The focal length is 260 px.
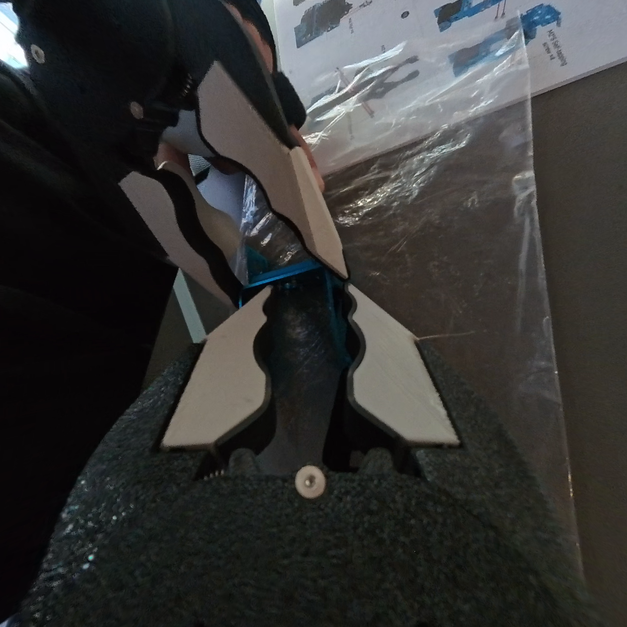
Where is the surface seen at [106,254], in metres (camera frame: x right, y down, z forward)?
(-0.164, -0.047, 0.208)

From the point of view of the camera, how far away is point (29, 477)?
0.526ft

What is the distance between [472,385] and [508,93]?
159 millimetres

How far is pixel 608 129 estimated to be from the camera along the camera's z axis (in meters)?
0.124

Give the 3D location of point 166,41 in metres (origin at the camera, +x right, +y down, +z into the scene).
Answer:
(-0.054, -0.099, 0.096)

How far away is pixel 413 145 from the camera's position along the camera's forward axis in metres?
0.159

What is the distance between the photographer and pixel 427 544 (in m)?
0.043

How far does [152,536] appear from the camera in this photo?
4.4cm

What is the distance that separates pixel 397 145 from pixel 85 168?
0.564 ft

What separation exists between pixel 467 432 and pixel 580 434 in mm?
85

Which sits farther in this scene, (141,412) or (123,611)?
(141,412)

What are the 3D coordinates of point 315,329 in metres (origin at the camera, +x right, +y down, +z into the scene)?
(0.001, 0.010, 0.159)

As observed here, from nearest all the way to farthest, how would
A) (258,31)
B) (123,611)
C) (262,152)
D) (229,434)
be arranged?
(123,611), (229,434), (262,152), (258,31)

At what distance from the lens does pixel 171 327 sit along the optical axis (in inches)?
8.05

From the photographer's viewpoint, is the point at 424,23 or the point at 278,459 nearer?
the point at 278,459

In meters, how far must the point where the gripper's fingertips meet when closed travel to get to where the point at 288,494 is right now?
0.114

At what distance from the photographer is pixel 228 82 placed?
101mm

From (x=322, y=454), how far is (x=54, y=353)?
0.613 feet

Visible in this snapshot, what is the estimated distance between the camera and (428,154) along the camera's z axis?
0.507ft

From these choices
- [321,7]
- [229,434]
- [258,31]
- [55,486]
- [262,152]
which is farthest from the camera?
[321,7]

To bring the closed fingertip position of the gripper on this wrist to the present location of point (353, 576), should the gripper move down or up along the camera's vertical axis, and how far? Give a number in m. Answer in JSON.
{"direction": "down", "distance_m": 0.056}

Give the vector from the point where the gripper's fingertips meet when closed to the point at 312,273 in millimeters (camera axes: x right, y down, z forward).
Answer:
(0, -7, -5)

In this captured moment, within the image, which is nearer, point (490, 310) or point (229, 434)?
point (229, 434)

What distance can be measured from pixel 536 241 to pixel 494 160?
0.050 m

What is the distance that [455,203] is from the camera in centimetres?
14.3

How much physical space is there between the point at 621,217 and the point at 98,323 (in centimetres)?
31.2

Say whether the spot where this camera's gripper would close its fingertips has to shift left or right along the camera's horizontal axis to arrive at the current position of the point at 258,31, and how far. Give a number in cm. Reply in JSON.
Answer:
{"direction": "left", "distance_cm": 2.8}
